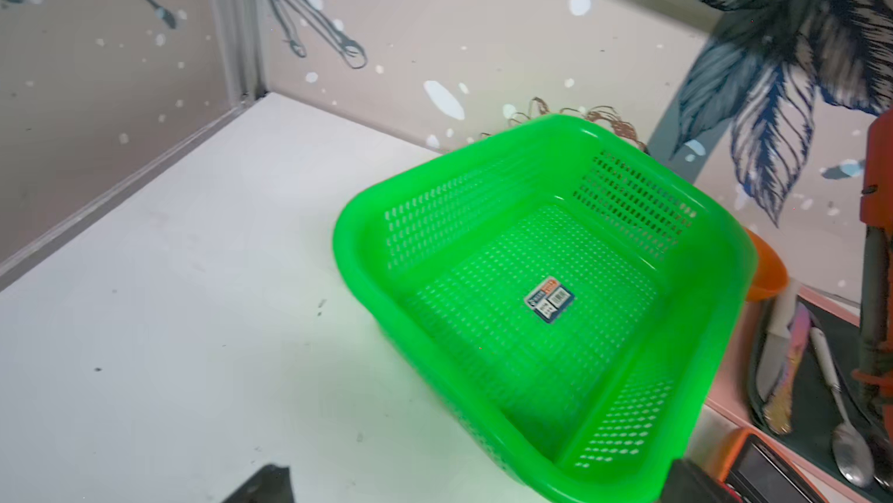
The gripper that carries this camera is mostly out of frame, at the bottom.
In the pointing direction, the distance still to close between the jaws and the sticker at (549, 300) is 27.9cm.
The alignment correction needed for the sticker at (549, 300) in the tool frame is 7.2cm to the right and 13.3cm down.
